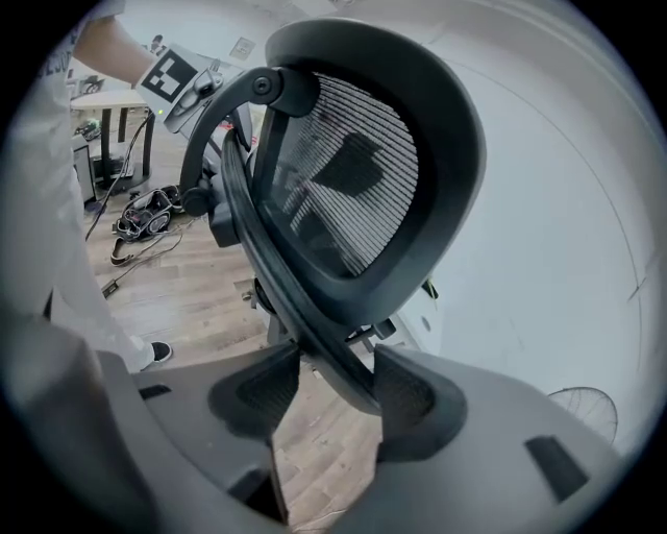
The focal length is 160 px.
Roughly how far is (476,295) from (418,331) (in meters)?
0.619

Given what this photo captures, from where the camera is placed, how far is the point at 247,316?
87.6 cm

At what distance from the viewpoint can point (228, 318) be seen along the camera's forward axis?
0.791m

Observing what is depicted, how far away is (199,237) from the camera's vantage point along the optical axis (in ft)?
3.027

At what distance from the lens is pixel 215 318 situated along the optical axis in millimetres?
739

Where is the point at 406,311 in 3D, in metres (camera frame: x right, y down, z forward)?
(0.258, 0.162, 0.515)

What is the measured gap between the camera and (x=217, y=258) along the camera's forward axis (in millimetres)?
941

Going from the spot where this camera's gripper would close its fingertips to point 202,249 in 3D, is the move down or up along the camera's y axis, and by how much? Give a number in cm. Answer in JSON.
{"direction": "up", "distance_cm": 16.3}

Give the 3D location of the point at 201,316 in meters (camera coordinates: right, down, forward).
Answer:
(-0.735, 0.282, 0.693)

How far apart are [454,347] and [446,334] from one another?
4.76 inches

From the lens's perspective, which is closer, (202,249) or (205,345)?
(205,345)

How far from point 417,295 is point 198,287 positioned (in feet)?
3.936

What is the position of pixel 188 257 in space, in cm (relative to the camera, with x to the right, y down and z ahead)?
(-95.3, -5.6, 80.1)

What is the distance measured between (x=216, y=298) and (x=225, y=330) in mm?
199

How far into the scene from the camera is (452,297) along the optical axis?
837 mm

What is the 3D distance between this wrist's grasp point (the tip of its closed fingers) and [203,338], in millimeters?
929

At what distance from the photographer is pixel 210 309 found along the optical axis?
0.745 m

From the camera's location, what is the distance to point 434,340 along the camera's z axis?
0.508 m

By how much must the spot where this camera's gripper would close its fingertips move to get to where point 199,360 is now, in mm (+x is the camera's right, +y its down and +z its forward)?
(-671, 424, 463)

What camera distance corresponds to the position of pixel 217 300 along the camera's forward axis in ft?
2.623

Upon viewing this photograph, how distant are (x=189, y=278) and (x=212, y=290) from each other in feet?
0.532

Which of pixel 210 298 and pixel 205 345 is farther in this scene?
pixel 210 298

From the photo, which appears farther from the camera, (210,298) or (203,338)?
(210,298)

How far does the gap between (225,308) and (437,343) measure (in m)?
1.096
